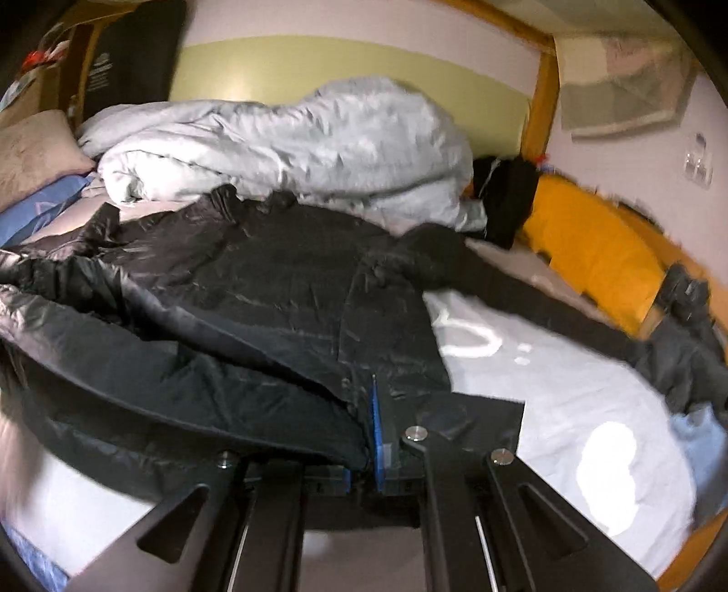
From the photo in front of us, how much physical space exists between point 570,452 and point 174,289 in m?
0.452

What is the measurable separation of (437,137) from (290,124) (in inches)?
14.27

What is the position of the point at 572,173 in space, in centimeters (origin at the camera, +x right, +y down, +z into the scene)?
(77.3, -49.4, 71.7)

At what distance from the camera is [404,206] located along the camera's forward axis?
619 millimetres

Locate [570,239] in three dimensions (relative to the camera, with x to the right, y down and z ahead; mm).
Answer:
(533, -175, 551)

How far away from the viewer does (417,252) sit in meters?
0.383

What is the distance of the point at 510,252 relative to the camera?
0.624 meters

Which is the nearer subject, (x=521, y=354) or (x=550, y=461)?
(x=550, y=461)

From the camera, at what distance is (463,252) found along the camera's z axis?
43.4 centimetres

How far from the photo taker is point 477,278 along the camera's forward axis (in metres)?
0.412

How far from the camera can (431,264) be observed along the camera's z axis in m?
0.368

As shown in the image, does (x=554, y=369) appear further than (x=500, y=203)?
No

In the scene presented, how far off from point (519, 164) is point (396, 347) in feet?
2.717

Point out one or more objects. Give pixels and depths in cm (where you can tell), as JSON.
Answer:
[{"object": "rumpled pale duvet", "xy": [291, 146], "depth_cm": 59.4}, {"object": "yellow cushion", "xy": [592, 242], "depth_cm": 48.4}, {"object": "dark garment", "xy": [679, 331]}]

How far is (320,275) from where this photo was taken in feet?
1.101

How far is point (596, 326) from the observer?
36.6 centimetres

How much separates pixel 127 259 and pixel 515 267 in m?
0.744

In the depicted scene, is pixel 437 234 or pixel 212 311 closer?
pixel 212 311
